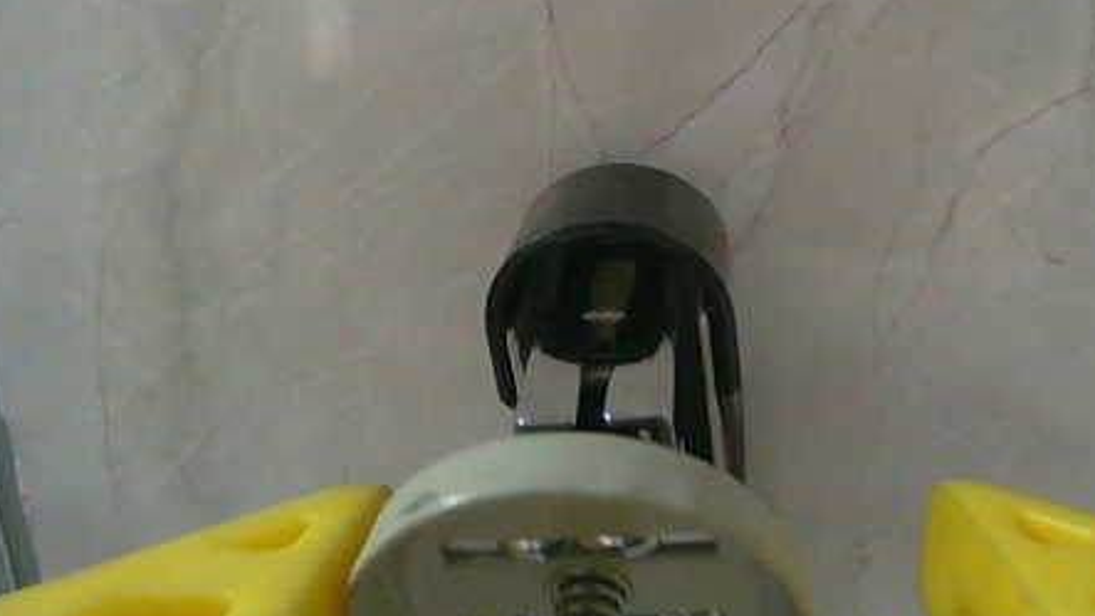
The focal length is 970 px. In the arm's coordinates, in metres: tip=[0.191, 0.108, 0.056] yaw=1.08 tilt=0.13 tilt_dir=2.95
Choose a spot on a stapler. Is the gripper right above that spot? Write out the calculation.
Stapler: pixel (606, 256)
Going straight down, the gripper lands at: (659, 538)
Offset right in the picture ≈ -0.005 m
Offset up in the picture ≈ 0.021 m
Picture right, in the arm's axes = (cos(yaw), sin(yaw)) = (cos(1.08), sin(1.08)) = (0.471, 0.882)
Picture up, in the arm's axes = (-sin(yaw), cos(yaw)) = (-0.882, 0.471)
Move = offset right · picture right + offset up · picture up = -0.005 · (0.471, 0.882) + 0.021 · (-0.882, 0.471) = (-0.021, 0.005) m
Target = tip + move = (0.191, 0.108) + (-0.021, 0.005) = (0.170, 0.113) m
Length of the move = √((-0.021)² + 0.005²) = 0.022 m
Lined up (within 0.02 m)? 0.022 ≥ 0.02, so no
